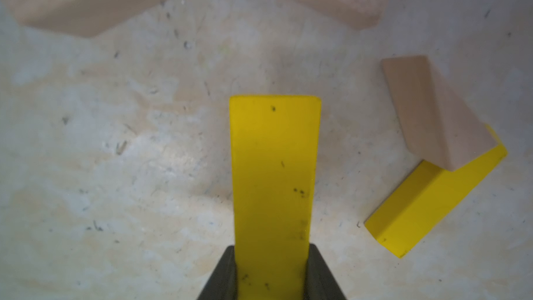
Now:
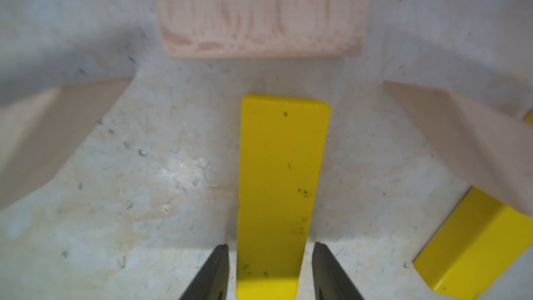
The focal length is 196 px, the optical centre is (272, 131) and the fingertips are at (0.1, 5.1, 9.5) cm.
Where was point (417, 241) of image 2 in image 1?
[371, 204]
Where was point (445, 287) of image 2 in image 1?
[385, 239]
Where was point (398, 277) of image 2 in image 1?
[351, 234]
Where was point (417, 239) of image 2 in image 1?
[372, 202]
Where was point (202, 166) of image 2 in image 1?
[233, 77]
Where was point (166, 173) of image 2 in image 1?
[200, 71]
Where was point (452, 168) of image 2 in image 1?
[408, 144]
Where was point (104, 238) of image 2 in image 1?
[114, 116]
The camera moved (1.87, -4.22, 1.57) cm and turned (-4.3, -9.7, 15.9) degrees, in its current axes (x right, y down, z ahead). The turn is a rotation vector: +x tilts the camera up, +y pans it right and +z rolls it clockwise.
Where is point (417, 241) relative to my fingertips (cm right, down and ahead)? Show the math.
In image 1: (371, 204)
Lens distortion: small
Without the rotation = (371, 204) rotated by (4.3, 9.7, -15.9) degrees = (431, 158)
Disparity in y = 158 - 241 = -83 px
Pixels from centre = 158 - 131 = 27 px
Depth = (focal length * move down - pixels from centre * move ahead) / disparity = (196 * (-4.22) - 27 * 1.57) / (-83) = (-827.12 - 42.39) / (-83) = -869.51 / (-83) = 10.5 cm
Right of the camera ≈ 7.8 cm
Down from the camera ≈ 5.5 cm
Offset = (right, down, depth) - fingertips = (7.8, 5.5, 10.5) - (0.1, 5.1, 9.5) = (7.7, 0.4, 1.0) cm
Between the fingers? no
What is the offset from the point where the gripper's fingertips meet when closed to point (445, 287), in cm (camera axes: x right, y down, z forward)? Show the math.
In image 1: (385, 239)
Lens distortion: small
Without the rotation = (385, 239) rotated by (4.3, 9.7, -15.9) degrees = (457, 191)
Disparity in y = 191 - 287 = -96 px
Pixels from centre = 191 - 131 = 60 px
Depth = (focal length * move down - pixels from centre * move ahead) / disparity = (196 * (-4.22) - 60 * 1.57) / (-96) = (-827.12 - 94.2) / (-96) = -921.32 / (-96) = 9.6 cm
Right of the camera ≈ 8.5 cm
Down from the camera ≈ 7.1 cm
Offset = (right, down, depth) - fingertips = (8.5, 7.1, 9.6) - (0.1, 5.1, 9.5) = (8.4, 2.0, 0.1) cm
Between the fingers? no
